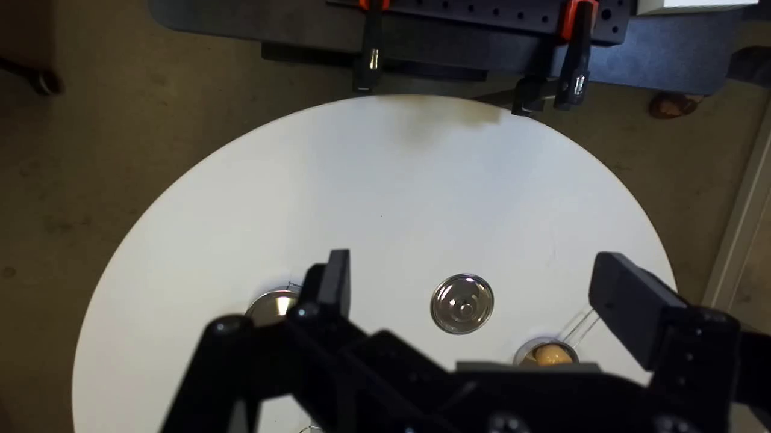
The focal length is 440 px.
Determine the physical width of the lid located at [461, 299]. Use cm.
Approximately 9 cm.
